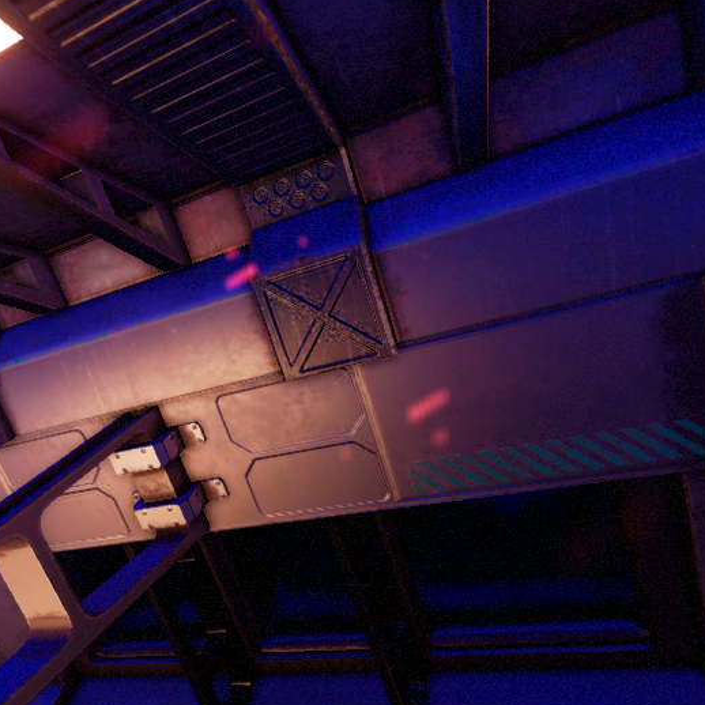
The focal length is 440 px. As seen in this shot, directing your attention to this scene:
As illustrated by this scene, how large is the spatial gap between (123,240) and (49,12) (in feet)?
2.55

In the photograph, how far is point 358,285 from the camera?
4.55 ft

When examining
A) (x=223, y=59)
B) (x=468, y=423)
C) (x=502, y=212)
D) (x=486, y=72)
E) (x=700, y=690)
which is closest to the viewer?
(x=223, y=59)

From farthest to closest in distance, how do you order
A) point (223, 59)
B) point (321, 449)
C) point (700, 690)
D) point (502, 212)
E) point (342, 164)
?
point (700, 690) → point (321, 449) → point (342, 164) → point (502, 212) → point (223, 59)

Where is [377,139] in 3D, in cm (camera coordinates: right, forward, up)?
(8, 147, 74)

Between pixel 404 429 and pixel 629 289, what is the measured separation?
33.2 inches

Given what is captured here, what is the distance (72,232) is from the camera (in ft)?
5.54

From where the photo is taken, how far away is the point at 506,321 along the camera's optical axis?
146cm

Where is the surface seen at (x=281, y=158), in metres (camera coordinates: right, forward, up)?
(-0.24, 1.39, 0.64)

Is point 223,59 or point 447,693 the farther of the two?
point 447,693

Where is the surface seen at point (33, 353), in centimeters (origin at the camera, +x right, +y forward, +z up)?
(-140, 181, 0)

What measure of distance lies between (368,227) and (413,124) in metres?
0.37

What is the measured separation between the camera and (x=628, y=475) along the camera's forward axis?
1.58m

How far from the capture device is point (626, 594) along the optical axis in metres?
2.56

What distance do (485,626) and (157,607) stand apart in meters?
1.92

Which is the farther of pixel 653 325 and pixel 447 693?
pixel 447 693

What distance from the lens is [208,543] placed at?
281cm

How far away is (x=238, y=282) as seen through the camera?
158 centimetres

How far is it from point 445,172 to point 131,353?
4.54 ft

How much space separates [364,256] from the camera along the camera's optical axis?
136 centimetres

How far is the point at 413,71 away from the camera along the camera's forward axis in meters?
1.25

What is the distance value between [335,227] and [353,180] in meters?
0.19
